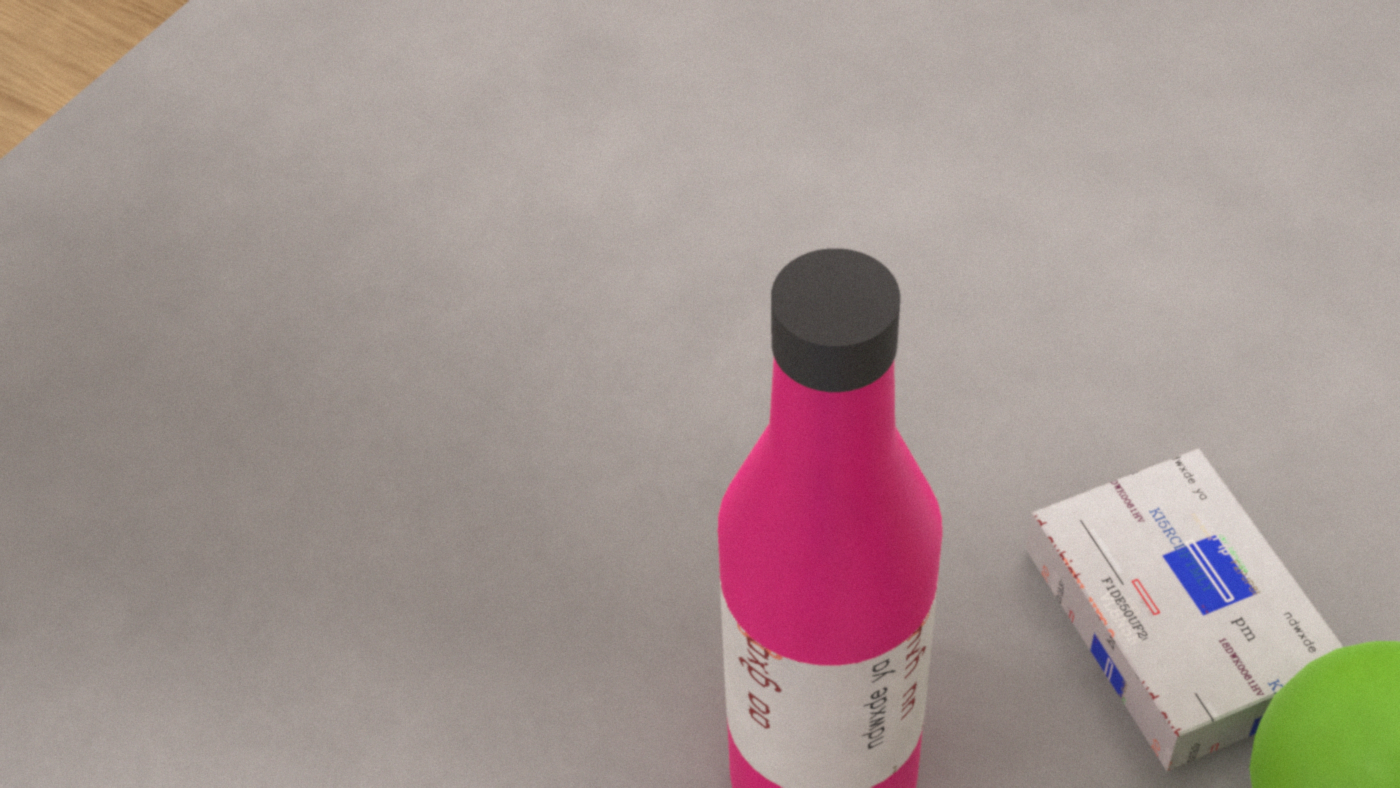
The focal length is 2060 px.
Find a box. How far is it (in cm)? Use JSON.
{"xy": [1179, 603], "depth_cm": 66.3}
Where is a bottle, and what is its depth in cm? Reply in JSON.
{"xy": [829, 548], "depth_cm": 51.8}
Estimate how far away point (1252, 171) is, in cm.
81.2
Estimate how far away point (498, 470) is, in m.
0.735
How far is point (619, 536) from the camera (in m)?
0.716
